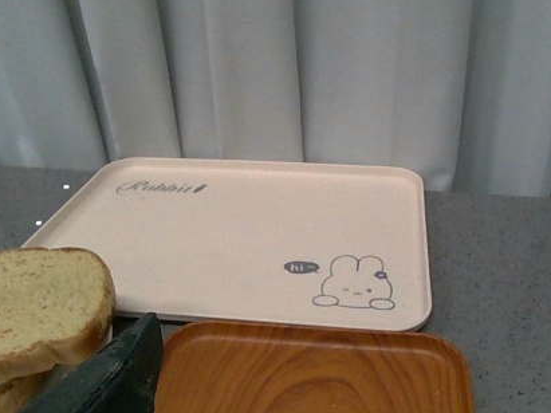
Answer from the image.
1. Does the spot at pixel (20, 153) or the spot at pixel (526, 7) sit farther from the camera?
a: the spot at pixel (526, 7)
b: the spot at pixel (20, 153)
b
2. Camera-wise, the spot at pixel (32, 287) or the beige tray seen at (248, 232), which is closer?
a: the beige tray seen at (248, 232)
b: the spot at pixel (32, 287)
b
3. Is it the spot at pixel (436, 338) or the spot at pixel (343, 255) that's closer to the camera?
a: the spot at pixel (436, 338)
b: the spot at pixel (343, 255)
a
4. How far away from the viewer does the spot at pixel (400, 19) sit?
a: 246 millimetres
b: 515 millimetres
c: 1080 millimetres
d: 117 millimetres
b
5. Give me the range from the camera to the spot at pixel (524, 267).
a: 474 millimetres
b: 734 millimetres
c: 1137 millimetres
a
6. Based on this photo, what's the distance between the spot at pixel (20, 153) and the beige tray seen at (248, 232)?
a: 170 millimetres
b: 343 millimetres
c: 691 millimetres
b
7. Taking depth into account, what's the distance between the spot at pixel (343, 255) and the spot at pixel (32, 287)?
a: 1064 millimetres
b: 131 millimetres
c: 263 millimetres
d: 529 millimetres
c
